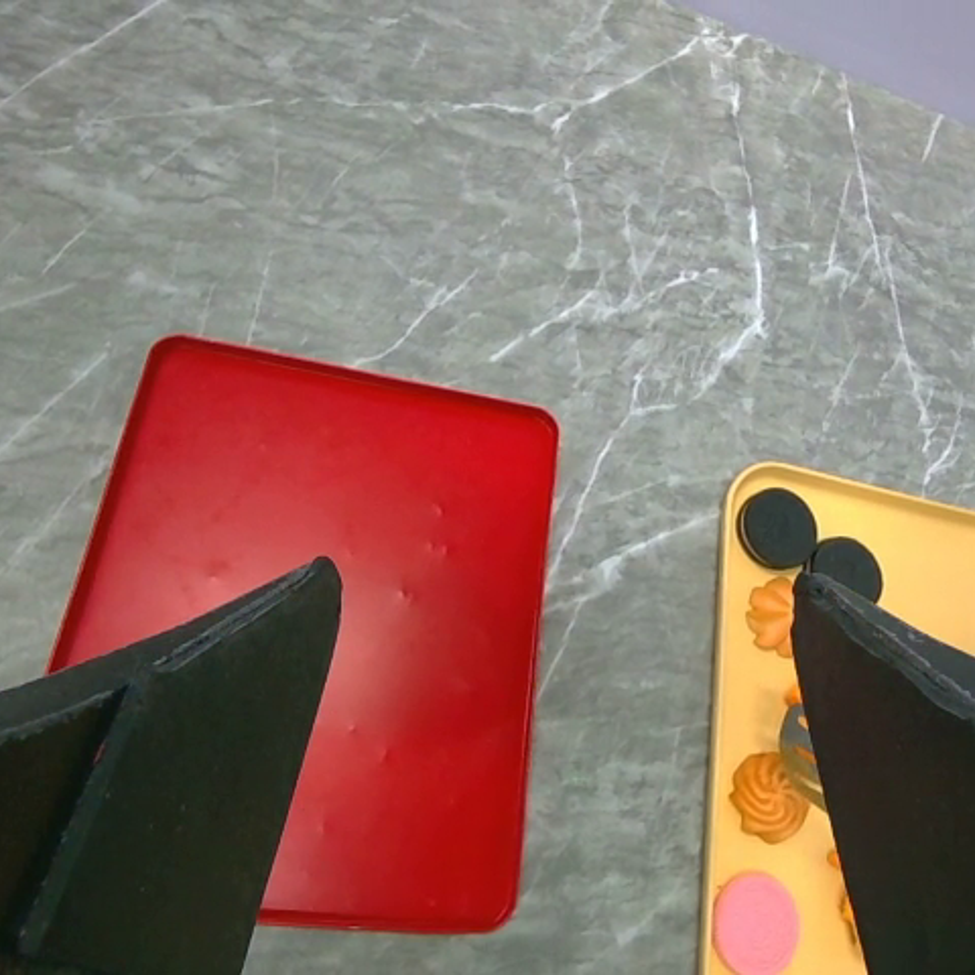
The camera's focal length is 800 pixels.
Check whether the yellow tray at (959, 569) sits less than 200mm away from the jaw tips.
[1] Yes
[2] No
2
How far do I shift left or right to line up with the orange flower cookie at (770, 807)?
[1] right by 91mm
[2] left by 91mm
1
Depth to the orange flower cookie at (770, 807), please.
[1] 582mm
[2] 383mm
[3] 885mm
2
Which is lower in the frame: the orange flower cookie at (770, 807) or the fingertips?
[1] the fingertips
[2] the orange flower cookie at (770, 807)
2
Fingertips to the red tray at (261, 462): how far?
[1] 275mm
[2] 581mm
1
